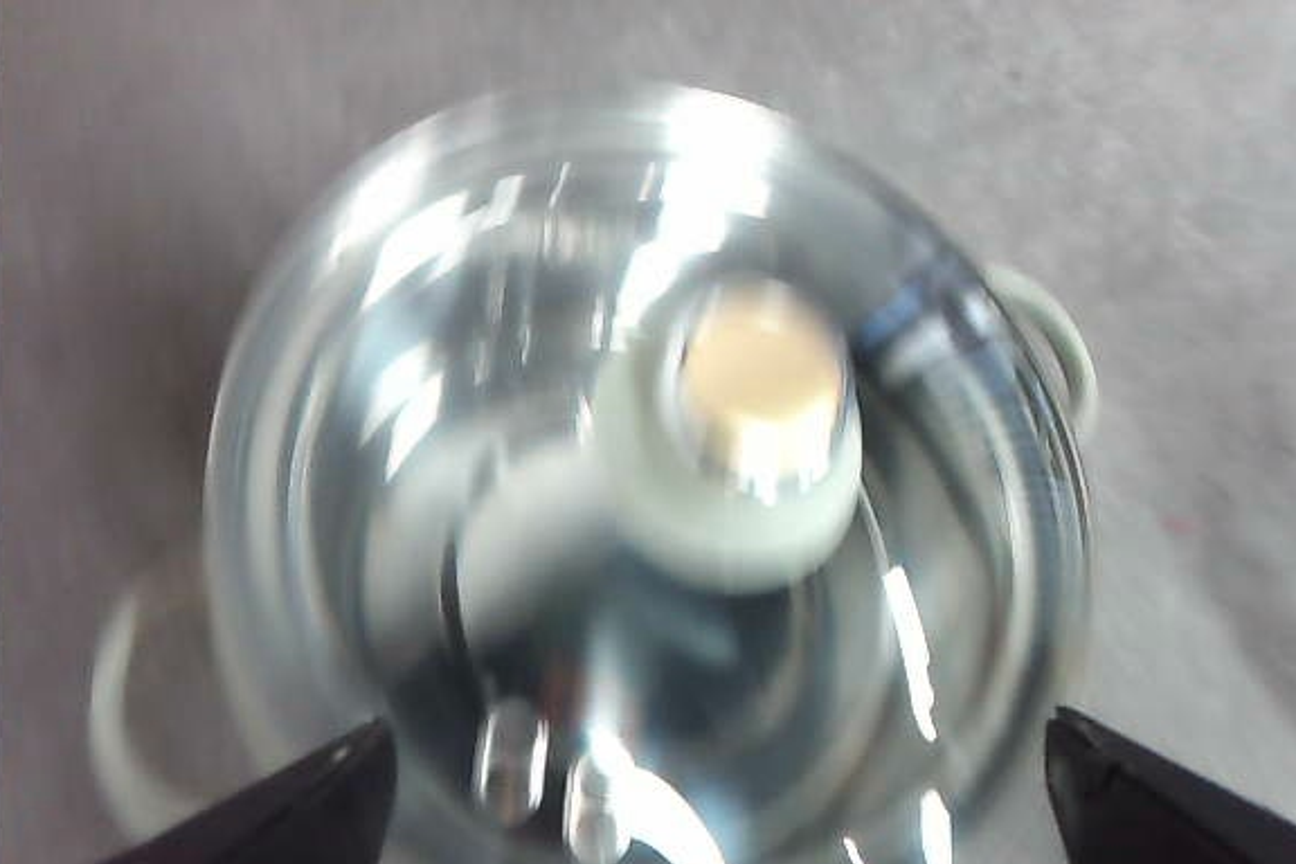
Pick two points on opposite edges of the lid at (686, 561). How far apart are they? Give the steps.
Actual size ≈ 24.4 cm
Opposite edges: (252, 299), (1015, 760)
Size in the image = √((1015 − 252)² + (760 − 299)²) = 891 px
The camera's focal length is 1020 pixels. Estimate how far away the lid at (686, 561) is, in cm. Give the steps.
Depth = focal length × actual size / size in the image = 1020 × 24.4 / 891 = 27.9 cm
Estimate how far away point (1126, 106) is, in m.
0.58
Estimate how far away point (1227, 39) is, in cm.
62.2
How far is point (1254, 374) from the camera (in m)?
0.54
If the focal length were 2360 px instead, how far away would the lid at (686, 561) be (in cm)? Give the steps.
Depth = focal length × actual size / size in the image = 2360 × 24.4 / 891 = 64.6 cm
